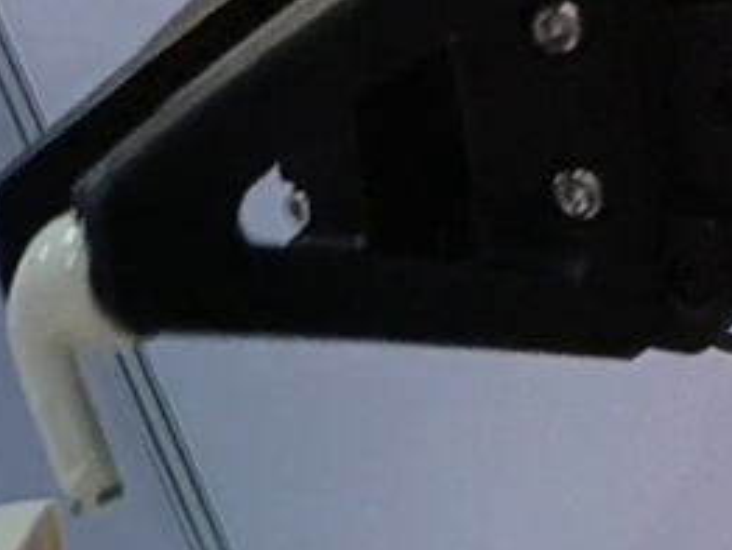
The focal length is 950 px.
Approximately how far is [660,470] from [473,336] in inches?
30.86

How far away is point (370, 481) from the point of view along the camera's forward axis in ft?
3.105

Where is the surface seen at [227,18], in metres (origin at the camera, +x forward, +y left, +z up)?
(0.121, 0.017, 0.034)

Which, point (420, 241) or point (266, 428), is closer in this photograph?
point (420, 241)

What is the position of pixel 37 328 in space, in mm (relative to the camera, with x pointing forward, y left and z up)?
(90, 32, -5)

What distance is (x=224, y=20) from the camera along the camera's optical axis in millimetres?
121

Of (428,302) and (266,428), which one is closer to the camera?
(428,302)

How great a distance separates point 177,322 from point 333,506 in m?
0.908

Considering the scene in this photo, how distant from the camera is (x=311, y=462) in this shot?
0.969 m

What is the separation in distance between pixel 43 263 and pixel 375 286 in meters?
0.034

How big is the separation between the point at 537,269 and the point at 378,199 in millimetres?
24

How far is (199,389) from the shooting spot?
100.6 cm

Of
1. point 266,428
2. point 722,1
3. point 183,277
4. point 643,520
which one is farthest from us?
point 266,428

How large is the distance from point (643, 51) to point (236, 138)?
0.056m

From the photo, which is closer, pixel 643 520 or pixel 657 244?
pixel 657 244

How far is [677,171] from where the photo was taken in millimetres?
121

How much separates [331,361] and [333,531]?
184mm

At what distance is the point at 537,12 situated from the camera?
4.29 inches

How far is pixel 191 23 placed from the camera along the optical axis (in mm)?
118

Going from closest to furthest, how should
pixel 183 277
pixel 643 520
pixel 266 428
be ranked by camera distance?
1. pixel 183 277
2. pixel 643 520
3. pixel 266 428

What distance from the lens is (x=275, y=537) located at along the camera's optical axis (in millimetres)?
1003

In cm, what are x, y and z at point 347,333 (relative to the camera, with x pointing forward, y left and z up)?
(10.0, 0.2, -0.6)

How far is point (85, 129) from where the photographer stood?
4.12 inches
